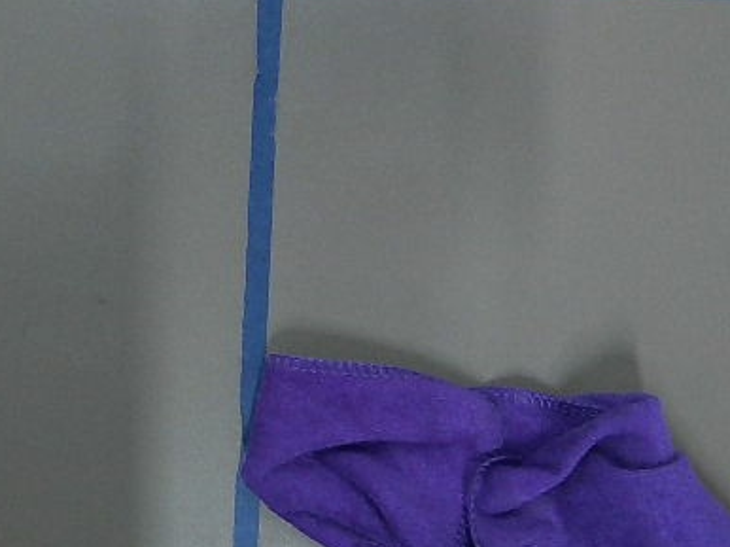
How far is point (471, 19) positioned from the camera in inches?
13.95

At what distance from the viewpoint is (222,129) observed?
346 mm

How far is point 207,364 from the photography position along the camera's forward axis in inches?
13.73

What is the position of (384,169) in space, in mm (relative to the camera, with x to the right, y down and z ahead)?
(8, -42, 353)

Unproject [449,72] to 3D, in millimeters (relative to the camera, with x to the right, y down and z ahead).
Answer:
(34, -81, 354)

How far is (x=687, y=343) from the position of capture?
14.50 inches

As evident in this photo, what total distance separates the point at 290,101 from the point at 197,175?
0.156ft

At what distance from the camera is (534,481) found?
0.335 meters

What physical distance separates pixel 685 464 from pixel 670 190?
0.355 ft

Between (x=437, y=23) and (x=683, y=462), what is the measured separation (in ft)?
0.625

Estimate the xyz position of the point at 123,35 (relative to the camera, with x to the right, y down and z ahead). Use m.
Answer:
(-0.096, -0.095, 0.340)

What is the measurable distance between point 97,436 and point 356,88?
174mm

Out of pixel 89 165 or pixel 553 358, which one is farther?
pixel 553 358

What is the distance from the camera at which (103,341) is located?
0.344 meters

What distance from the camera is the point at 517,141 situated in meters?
0.358

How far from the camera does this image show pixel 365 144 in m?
0.352

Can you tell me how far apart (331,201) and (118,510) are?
5.94 inches

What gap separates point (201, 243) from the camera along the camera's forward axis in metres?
0.346

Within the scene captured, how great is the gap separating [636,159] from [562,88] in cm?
4.2
